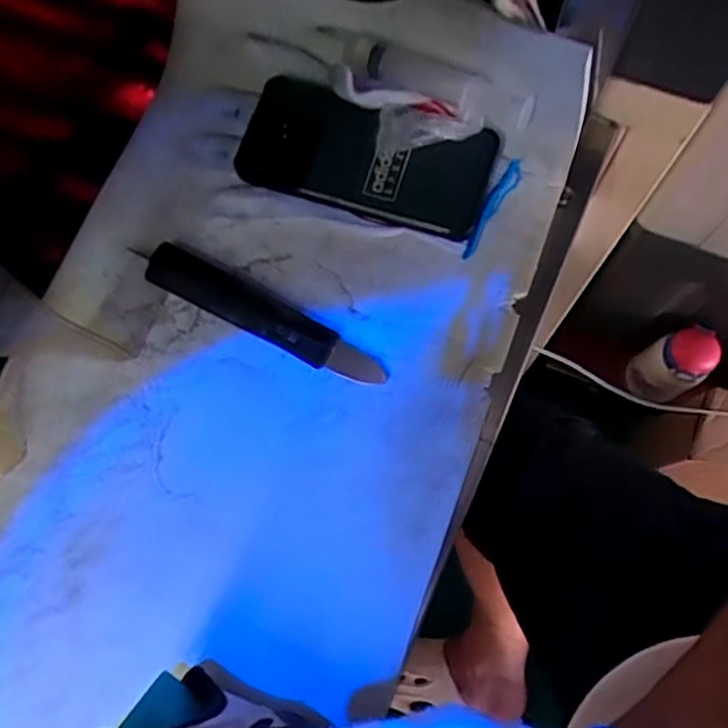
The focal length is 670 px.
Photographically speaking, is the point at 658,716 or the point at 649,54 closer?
the point at 658,716

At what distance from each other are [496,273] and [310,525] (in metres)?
0.199

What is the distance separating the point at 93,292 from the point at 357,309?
6.88 inches

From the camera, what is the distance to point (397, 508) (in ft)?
1.313

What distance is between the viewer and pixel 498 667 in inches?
35.44

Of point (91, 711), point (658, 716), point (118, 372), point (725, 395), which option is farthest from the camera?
point (725, 395)

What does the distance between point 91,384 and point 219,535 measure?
127 mm

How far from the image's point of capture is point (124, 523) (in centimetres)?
40.0

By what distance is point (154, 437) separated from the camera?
0.416 meters

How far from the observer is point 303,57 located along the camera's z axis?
18.25 inches

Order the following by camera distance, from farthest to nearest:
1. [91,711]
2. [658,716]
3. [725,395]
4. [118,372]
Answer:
[725,395], [118,372], [91,711], [658,716]

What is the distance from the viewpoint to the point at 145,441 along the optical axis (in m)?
0.415

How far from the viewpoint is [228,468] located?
16.17 inches

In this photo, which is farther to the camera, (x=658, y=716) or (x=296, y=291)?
(x=296, y=291)

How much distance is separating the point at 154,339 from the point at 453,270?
0.199 m

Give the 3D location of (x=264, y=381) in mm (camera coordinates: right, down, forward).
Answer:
(-63, 11, 424)

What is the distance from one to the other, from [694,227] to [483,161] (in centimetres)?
33.3

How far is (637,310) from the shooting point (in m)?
0.885

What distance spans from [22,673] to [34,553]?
0.212 feet

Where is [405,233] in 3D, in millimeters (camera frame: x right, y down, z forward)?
(27, -86, 441)

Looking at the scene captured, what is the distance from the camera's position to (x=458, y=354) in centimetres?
42.5

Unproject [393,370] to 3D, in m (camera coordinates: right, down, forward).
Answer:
(0.019, 0.004, 0.425)

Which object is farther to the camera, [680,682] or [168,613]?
[168,613]
